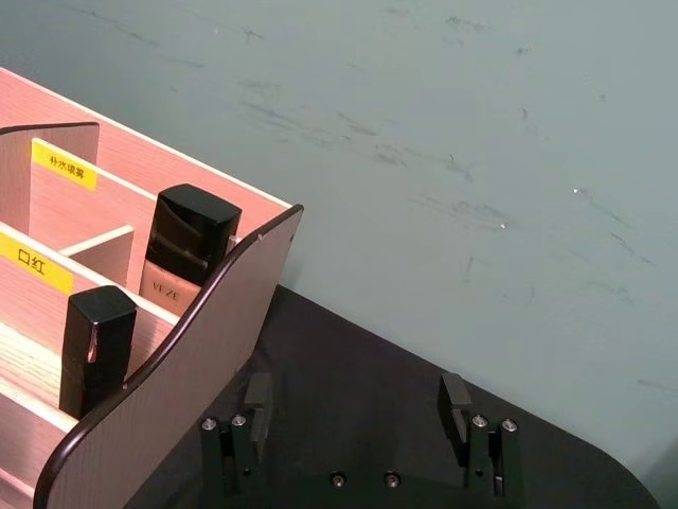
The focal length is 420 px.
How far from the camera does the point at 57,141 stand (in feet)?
0.900

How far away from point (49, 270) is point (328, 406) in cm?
20.8

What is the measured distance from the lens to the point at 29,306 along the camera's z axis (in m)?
0.218

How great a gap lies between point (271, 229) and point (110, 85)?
33.3 cm

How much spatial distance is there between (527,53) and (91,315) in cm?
34.0

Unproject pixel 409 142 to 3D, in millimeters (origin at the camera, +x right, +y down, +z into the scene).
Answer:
(65, -99, 369)

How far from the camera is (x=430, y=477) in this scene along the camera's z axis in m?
0.298

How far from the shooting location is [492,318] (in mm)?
398

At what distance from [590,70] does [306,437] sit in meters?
0.339

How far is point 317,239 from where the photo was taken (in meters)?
0.428

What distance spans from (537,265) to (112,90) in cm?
46.3

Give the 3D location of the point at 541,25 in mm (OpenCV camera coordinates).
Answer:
(154, -171, 310)

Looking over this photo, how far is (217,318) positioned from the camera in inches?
8.68

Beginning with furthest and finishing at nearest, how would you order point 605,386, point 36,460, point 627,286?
1. point 605,386
2. point 627,286
3. point 36,460

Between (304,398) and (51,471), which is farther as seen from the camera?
(304,398)

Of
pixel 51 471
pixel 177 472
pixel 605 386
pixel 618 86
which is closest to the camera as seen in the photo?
pixel 51 471

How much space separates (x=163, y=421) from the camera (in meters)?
0.212

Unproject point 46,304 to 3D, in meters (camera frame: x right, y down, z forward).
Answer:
(-0.150, 0.026, 0.214)

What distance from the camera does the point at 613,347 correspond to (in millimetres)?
371

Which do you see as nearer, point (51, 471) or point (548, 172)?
point (51, 471)

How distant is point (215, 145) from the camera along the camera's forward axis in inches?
16.85

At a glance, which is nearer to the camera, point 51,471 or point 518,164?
point 51,471

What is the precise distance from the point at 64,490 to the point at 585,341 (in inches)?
15.65
